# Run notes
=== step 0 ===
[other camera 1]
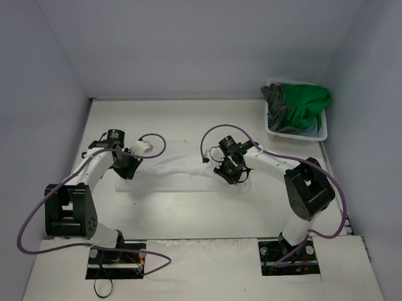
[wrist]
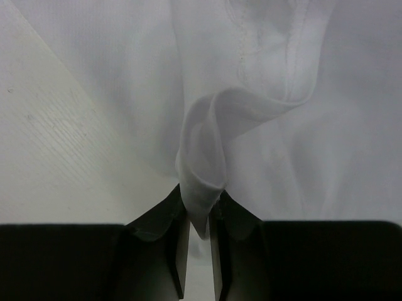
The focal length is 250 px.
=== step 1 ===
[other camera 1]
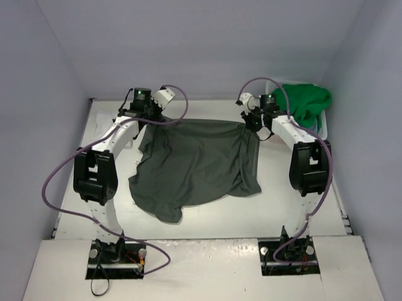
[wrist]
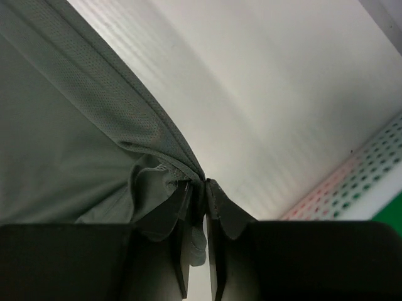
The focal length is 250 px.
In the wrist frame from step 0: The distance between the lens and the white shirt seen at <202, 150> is fifteen centimetres.
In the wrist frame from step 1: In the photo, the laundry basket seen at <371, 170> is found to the right of the gripper.
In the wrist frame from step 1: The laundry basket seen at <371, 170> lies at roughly eighteen centimetres from the camera.
